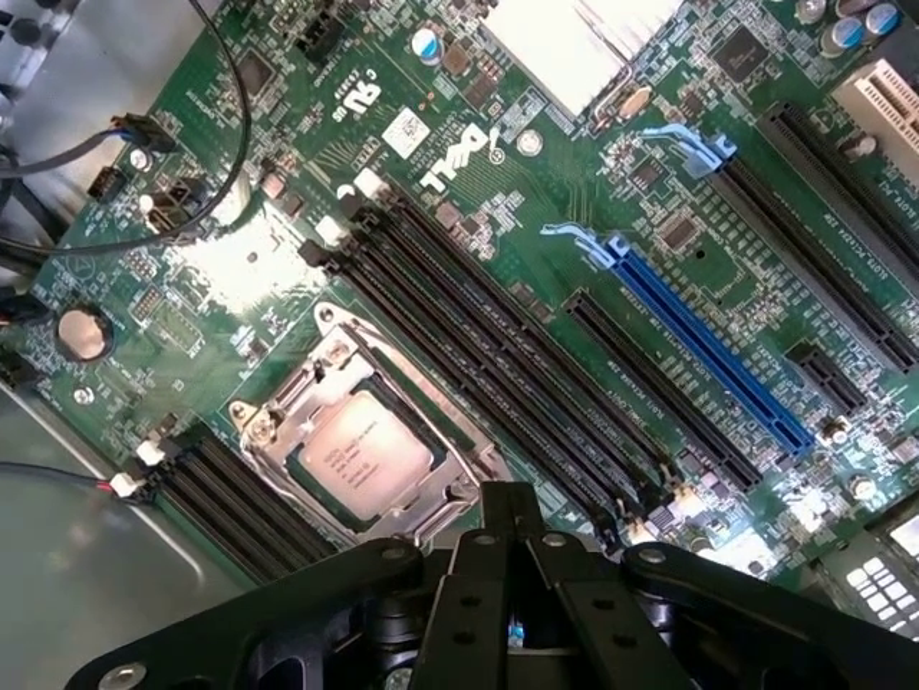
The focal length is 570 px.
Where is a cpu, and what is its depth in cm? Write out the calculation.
Location: (364, 449)
Opposite edges: (325, 416), (400, 495)
Size in pixels = √((400 − 325)² + (495 − 416)²) = 109 px
Actual size ≈ 4.1 cm
Depth = focal length × actual size / size in pixels = 570 × 4.1 / 109 = 21.4 cm
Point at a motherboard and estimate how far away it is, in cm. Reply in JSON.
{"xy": [476, 201], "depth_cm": 19.2}
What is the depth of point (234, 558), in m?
0.239
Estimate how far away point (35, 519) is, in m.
0.205
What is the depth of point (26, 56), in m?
0.219
